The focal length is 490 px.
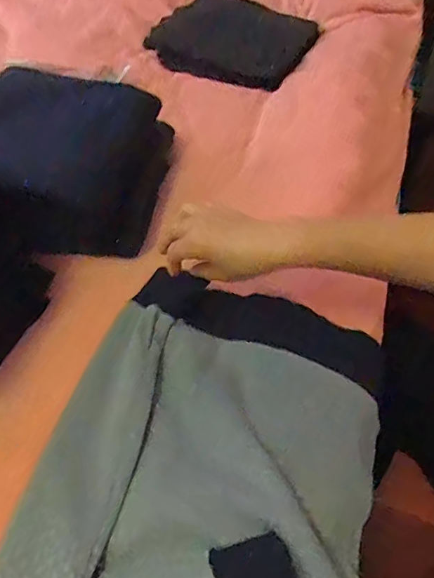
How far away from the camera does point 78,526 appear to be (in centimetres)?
41.6

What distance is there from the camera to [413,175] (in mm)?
943

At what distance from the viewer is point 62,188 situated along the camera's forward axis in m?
0.588

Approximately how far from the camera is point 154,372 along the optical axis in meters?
0.512

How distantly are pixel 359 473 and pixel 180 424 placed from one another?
175mm

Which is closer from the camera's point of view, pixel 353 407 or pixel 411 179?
pixel 353 407

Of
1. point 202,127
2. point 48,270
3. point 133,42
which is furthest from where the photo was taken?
point 133,42

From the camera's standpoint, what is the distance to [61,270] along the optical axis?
0.608 meters

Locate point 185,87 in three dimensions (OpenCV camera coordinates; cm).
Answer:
(-5.3, -33.4, 81.7)

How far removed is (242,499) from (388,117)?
581mm

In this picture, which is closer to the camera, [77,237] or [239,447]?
[239,447]

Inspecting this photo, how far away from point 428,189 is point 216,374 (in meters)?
0.669

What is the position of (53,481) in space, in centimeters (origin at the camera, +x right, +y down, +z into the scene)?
(-15.0, 17.6, 44.2)

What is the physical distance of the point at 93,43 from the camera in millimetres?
891

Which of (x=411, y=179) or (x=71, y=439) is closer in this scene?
(x=71, y=439)

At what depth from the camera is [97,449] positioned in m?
0.462

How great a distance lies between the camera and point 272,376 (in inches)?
19.80

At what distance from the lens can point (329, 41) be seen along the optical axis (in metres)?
0.818

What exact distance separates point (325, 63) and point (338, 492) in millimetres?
631

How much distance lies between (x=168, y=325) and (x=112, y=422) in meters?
0.120

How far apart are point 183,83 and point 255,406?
0.580 metres

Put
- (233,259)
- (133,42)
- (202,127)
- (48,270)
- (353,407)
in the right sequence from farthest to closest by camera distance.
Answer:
(133,42) → (202,127) → (48,270) → (353,407) → (233,259)

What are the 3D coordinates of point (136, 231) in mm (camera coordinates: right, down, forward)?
(-103, -74, 629)
